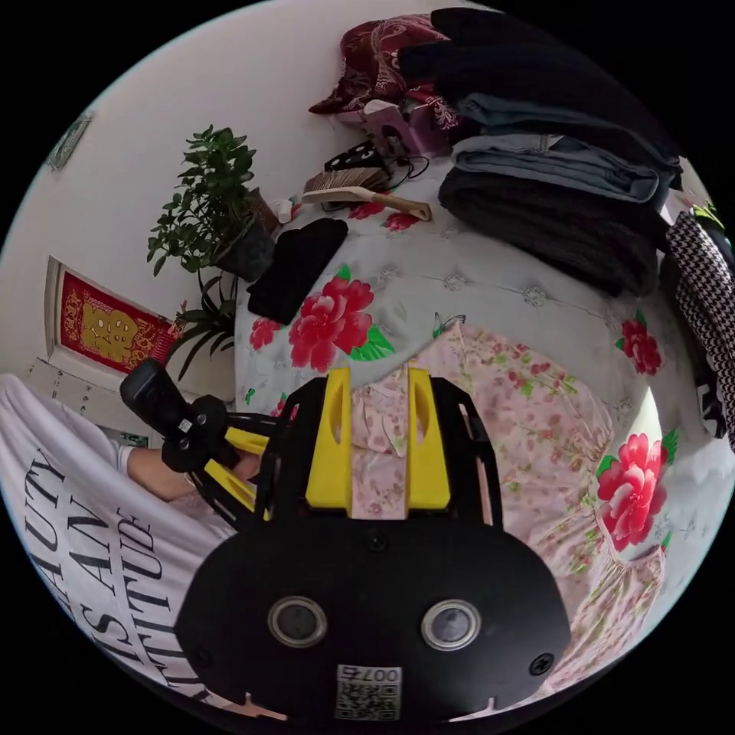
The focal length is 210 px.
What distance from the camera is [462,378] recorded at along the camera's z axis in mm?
224

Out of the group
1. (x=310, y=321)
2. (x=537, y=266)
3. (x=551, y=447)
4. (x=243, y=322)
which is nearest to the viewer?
(x=551, y=447)

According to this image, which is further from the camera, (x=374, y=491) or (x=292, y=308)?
(x=292, y=308)

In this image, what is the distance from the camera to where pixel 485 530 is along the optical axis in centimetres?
4.4

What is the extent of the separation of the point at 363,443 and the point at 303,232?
1.498 ft

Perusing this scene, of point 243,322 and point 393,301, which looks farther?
point 243,322

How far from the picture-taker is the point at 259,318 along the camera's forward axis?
46.5cm

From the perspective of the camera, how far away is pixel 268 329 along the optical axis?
0.432m

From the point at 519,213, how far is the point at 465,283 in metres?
0.135

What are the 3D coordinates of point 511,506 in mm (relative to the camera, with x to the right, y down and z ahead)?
(138, 126, 157)

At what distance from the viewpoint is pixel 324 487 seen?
0.063 metres

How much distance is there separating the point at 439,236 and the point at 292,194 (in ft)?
2.604

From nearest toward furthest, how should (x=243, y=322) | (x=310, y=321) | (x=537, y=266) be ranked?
1. (x=537, y=266)
2. (x=310, y=321)
3. (x=243, y=322)

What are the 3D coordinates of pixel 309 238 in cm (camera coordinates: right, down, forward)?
(-12.6, -29.5, 40.1)

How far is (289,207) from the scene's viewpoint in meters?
0.675

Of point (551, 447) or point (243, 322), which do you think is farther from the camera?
point (243, 322)

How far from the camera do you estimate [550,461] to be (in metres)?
0.154

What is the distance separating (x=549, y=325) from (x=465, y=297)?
0.112 metres

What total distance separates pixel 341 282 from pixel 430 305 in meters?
0.182

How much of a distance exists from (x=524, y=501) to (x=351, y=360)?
0.897 ft

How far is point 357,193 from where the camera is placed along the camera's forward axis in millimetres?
385

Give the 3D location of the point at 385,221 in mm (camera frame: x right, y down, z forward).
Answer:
(36, -314, 374)

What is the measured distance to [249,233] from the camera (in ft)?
1.332
